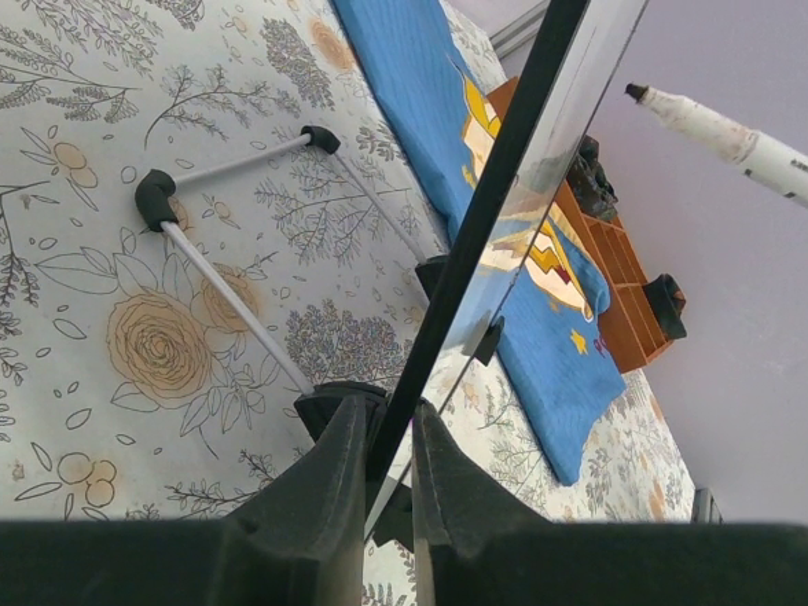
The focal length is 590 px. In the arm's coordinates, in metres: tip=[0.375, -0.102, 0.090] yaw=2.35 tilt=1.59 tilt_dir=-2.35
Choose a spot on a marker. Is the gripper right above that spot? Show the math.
Marker: at (768, 161)
Where the gripper would land: (198, 501)
Offset right in the image: about 0.022 m
Offset up in the image: about 0.040 m
Image right, in the arm's axes = (cos(yaw), sin(yaw)) = (cos(2.35), sin(2.35)) = (-0.703, 0.711)
Image up, in the arm's axes = (-sin(yaw), cos(yaw)) = (-0.711, -0.703)
Move = offset right * image right + offset up * image up = 0.022 * (-0.703, 0.711) + 0.040 * (-0.711, -0.703) = (-0.044, -0.012) m
Goal = tip + move = (0.375, -0.102) + (-0.044, -0.012) = (0.331, -0.114) m
Length of the move = sqrt((-0.044)^2 + (-0.012)^2) = 0.046 m
Lined up (within 0.02 m)? 0.046 >= 0.02, so no
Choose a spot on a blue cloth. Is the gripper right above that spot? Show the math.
Blue cloth: at (558, 363)
Where the gripper would land: (198, 501)
Offset right in the image: about 0.279 m
Offset up in the image: about 0.217 m
Image right, in the arm's axes = (cos(yaw), sin(yaw)) = (cos(2.35), sin(2.35)) = (-0.703, 0.711)
Image up, in the arm's axes = (-sin(yaw), cos(yaw)) = (-0.711, -0.703)
Move = offset right * image right + offset up * image up = 0.279 * (-0.703, 0.711) + 0.217 * (-0.711, -0.703) = (-0.350, 0.046) m
Goal = tip + move = (0.375, -0.102) + (-0.350, 0.046) = (0.025, -0.056) m
Length of the move = sqrt((-0.350)^2 + 0.046^2) = 0.353 m
Lined up (within 0.02 m)? 0.353 >= 0.02, so no
